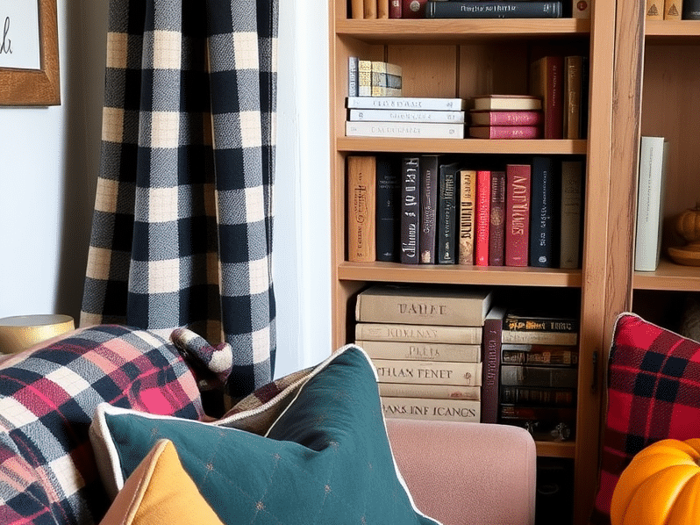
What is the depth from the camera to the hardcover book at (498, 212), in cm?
203.1
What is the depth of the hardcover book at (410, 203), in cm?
203.3
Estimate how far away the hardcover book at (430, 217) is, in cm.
202.9
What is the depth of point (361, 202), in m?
2.066
